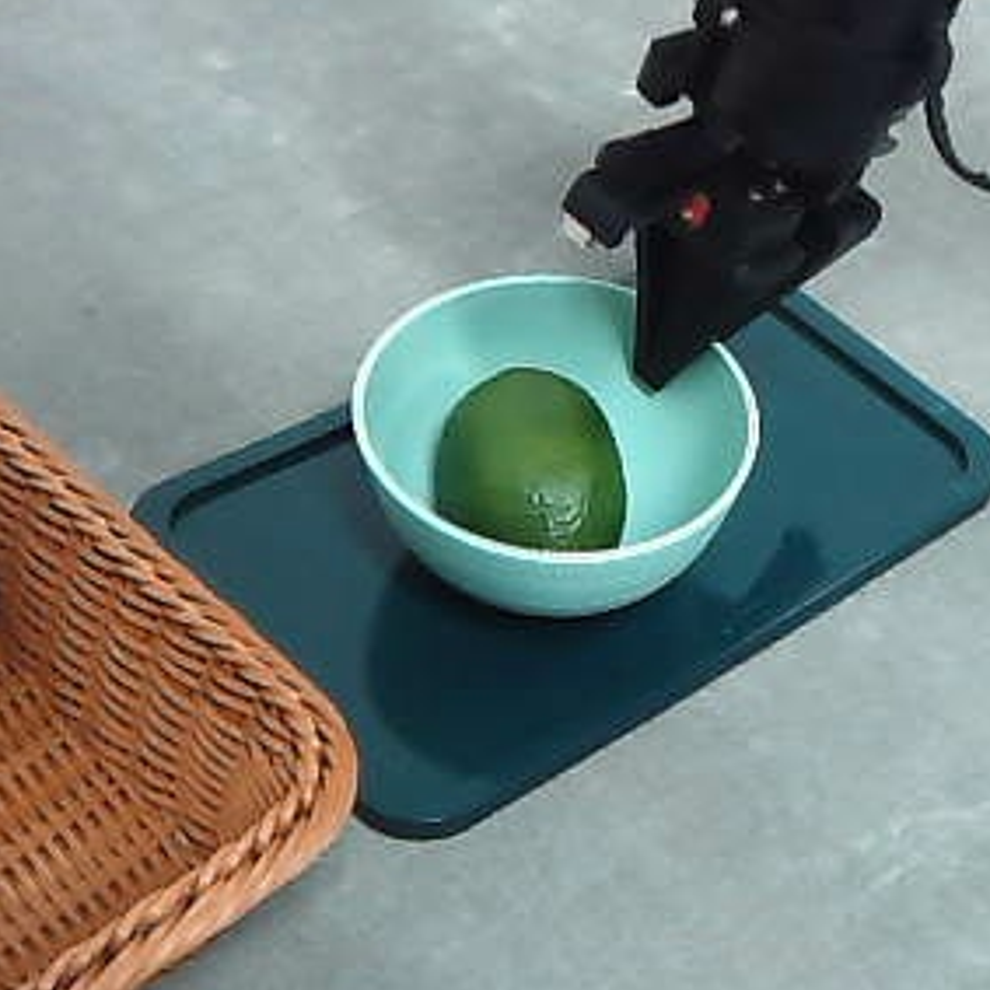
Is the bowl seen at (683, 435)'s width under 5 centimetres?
no

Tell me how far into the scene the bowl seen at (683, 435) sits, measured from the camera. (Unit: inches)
20.1

